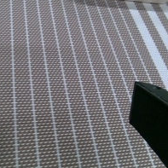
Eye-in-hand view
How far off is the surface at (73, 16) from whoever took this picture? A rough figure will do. 0.18 meters.
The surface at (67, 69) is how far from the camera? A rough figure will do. 0.15 meters.
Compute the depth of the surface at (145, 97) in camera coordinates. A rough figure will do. 0.09 meters.
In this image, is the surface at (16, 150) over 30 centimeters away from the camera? Nope.
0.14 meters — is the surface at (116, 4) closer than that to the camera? Nope.
